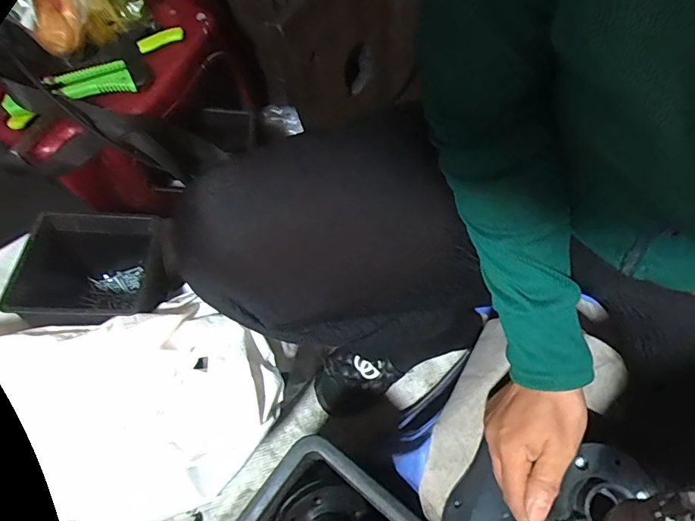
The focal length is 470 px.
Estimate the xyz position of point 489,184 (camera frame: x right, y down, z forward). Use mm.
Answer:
(105, -56, 345)

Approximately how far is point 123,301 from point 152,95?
0.256m

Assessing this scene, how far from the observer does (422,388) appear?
69.9 cm

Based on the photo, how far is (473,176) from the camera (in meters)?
0.345

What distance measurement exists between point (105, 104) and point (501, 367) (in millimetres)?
508

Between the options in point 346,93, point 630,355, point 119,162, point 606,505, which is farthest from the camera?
point 346,93

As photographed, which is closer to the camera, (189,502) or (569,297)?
(569,297)

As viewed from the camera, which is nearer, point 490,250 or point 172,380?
point 490,250

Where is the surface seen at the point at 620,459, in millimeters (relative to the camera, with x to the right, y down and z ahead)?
(221, 161, 378)

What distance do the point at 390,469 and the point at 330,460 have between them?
243mm

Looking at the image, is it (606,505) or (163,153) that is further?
(163,153)

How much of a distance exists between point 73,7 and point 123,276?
30.8cm

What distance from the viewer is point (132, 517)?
50.8 centimetres

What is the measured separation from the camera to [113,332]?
0.445 m

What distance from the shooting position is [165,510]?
1.623ft

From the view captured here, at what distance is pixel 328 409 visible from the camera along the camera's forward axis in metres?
0.674

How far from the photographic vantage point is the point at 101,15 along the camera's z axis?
0.549m

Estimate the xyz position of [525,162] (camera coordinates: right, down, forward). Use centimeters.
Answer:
(12.6, -6.9, 32.9)

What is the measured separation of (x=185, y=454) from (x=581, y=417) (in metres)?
0.370

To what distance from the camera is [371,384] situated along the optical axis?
660mm

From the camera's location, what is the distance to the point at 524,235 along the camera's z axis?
0.352 m

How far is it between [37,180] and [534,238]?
21.20 inches

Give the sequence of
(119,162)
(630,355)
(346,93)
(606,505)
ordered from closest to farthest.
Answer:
(606,505) → (630,355) → (119,162) → (346,93)
